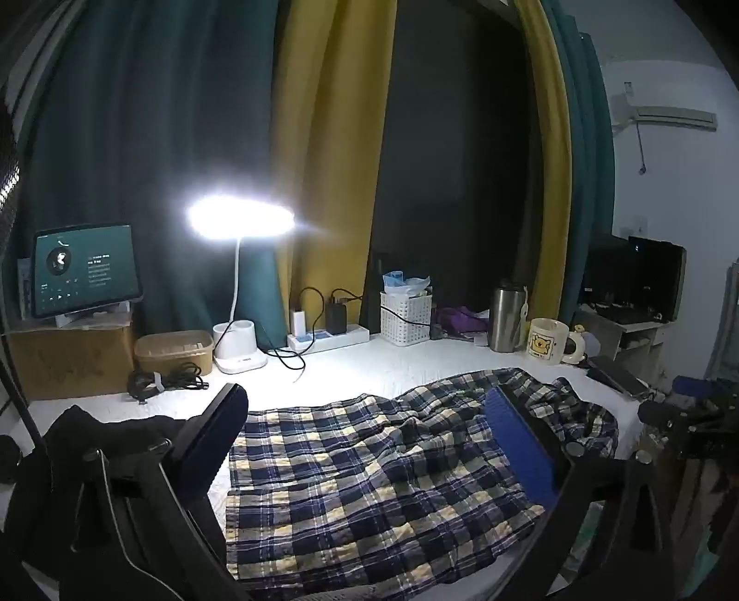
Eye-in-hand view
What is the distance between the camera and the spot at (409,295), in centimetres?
Around 62.3 centimetres.

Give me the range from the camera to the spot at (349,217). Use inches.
I'd estimate 23.4 inches.

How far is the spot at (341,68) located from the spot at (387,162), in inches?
About 11.0 inches apart.

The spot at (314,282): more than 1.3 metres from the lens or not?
Nope.

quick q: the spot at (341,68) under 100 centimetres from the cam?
Yep.

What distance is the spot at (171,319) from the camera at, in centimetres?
49.3 centimetres.

